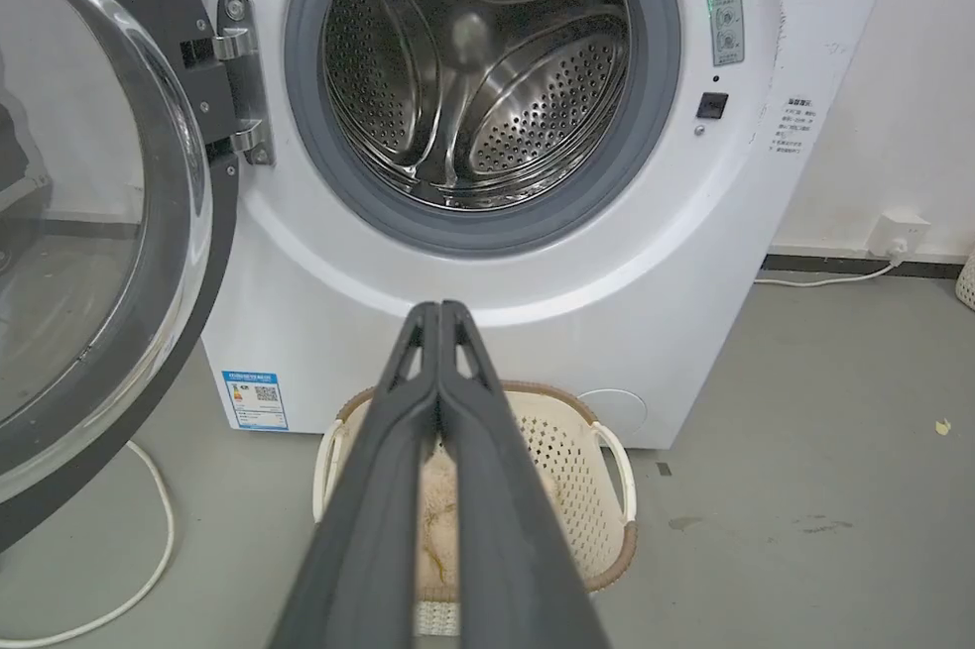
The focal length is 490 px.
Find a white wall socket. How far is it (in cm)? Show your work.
Position in the image: (899, 232)
Edges: (887, 257), (909, 211)
Span in the image = sqrt((909 - 887)^2 + (257 - 211)^2) = 51 px
Physical span: about 11.0 cm
Depth = focal length * physical span / span in the image = 490 * 11.0 / 51 = 105.7 cm
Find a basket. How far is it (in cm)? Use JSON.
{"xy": [563, 432], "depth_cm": 58.7}
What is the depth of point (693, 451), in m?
0.71
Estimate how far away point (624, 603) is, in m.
0.53
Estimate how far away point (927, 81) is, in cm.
87.7
